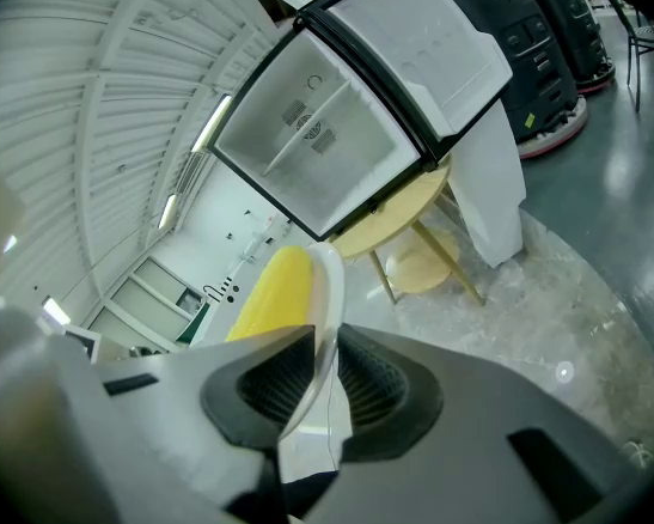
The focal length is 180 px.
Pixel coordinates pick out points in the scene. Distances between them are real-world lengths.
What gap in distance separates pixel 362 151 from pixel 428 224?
0.975 metres

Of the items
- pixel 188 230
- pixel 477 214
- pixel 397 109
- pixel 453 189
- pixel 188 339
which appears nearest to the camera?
pixel 397 109

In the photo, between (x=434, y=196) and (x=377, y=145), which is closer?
(x=434, y=196)

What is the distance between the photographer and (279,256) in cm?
14.9

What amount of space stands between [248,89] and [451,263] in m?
0.865

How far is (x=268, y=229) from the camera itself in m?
4.276

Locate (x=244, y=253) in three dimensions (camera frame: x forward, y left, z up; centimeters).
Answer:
(503.1, 242.3, 23.4)

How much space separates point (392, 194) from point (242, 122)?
488 mm

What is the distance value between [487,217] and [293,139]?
0.763 metres

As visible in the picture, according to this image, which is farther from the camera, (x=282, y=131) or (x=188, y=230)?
(x=188, y=230)

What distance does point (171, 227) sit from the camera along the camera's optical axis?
447.2 cm

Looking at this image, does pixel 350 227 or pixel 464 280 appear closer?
pixel 350 227

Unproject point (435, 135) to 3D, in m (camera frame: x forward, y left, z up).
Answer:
(0.321, -0.255, 0.286)

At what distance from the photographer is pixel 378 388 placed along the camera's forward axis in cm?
7.5

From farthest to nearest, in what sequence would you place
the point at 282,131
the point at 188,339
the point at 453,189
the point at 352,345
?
the point at 188,339 > the point at 453,189 > the point at 282,131 > the point at 352,345

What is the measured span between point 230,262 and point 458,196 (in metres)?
5.682

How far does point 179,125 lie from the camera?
196.5 cm

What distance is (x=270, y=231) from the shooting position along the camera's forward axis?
430.2 centimetres

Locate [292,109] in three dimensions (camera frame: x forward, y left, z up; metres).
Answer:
(0.484, 0.119, 0.516)

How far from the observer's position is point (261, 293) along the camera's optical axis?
0.132 meters

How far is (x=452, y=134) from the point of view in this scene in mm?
286

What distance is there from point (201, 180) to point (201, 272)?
2.663 meters

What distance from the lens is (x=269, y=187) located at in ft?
1.617
